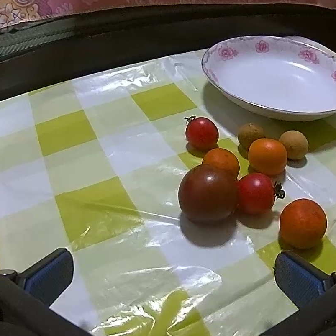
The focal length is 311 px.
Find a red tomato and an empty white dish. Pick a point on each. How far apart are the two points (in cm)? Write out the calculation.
Red tomato: at (256, 194), depth: about 21.3 cm
Empty white dish: at (281, 78), depth: about 35.1 cm
Gap in the image plane: about 15.2 cm
Depth gap = 35.1 - 21.3 = 13.8 cm
Total distance = sqrt(gap in the image plane^2 + depth gap^2) = sqrt(15.2^2 + 13.8^2) = 20.5 cm
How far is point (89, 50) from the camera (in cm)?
36.1
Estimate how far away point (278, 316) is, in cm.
16.8
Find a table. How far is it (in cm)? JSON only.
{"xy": [13, 162], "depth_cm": 26.6}
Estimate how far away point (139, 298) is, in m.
0.18
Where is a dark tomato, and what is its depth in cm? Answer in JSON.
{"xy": [208, 194], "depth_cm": 20.0}
